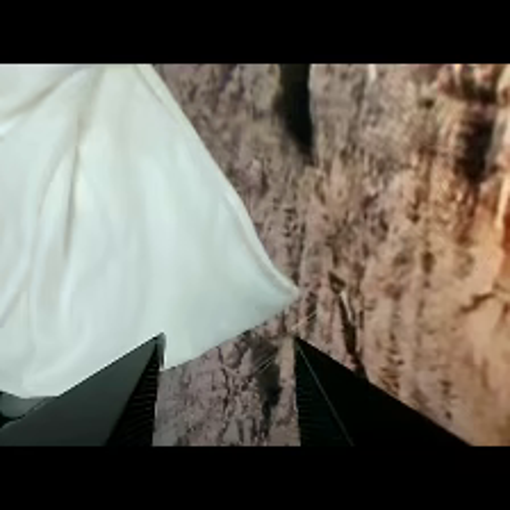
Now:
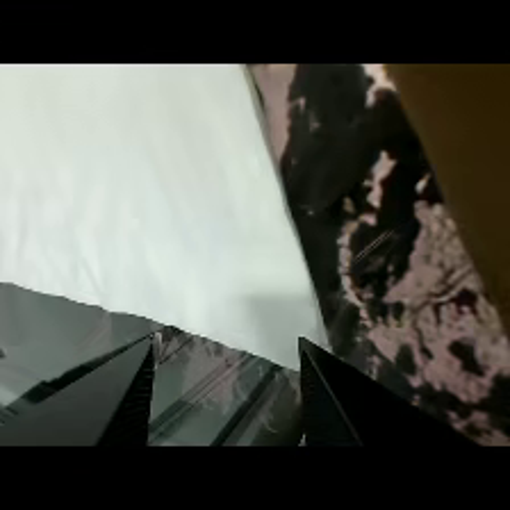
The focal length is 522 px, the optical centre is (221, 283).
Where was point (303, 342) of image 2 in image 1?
on the gripper
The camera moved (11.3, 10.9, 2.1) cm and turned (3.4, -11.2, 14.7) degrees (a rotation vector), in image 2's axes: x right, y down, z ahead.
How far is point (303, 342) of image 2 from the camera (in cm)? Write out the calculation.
Same point in image 1: it moves with the camera, so can't triangulate
Depth by eye ~ 19.2 cm
